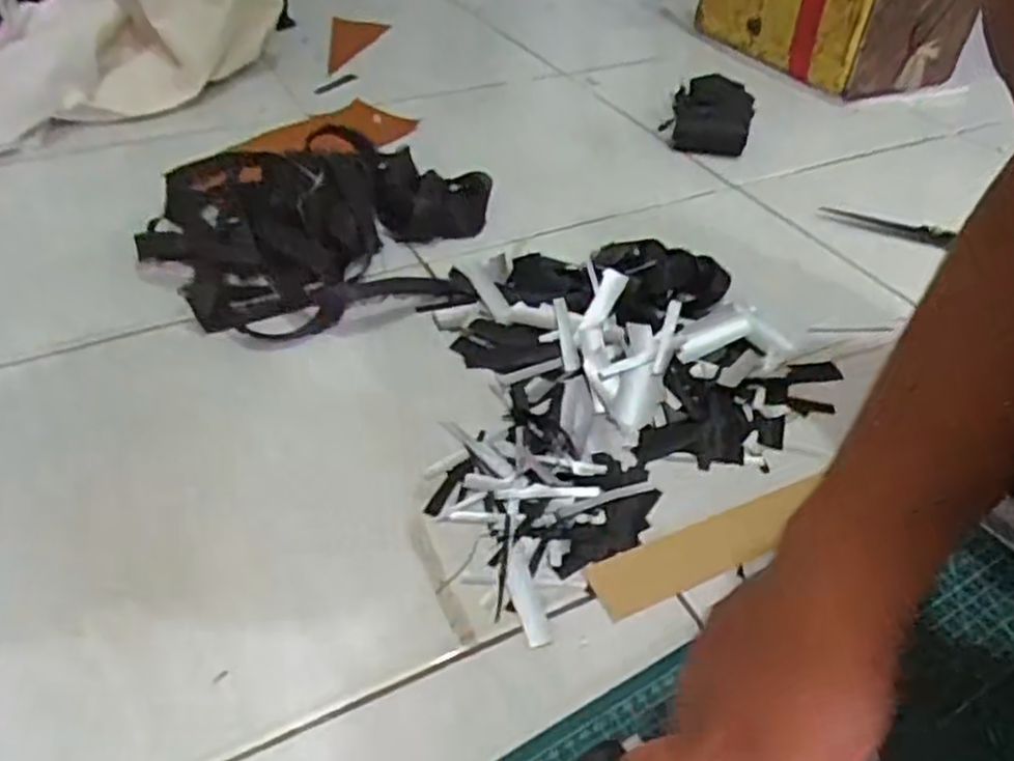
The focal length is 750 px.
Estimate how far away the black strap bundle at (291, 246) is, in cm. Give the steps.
Opposite edges: (143, 261), (482, 171)
Physical span ≈ 35.6 cm
Span in the image = √((482 - 143)² + (261 - 171)²) = 351 px
Distance from the camera = focal length · physical span / span in the image = 750 · 35.6 / 351 = 76.1 cm
